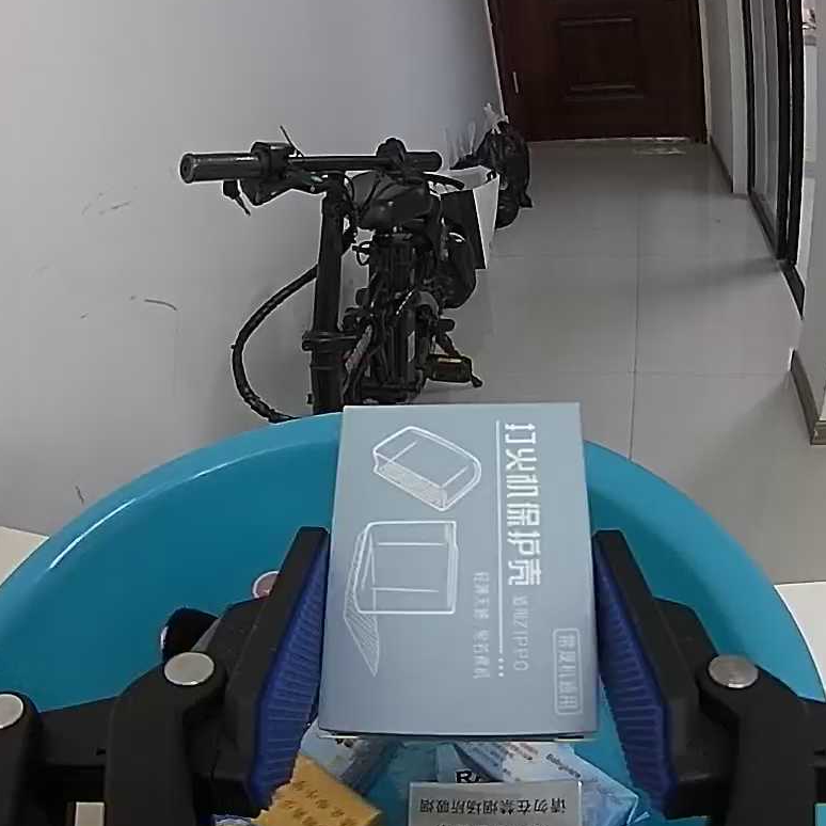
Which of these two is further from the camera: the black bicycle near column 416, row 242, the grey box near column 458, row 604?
The farther one is the black bicycle.
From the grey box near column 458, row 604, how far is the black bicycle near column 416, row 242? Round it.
143 centimeters
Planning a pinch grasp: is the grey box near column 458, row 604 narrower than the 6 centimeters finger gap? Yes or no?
yes
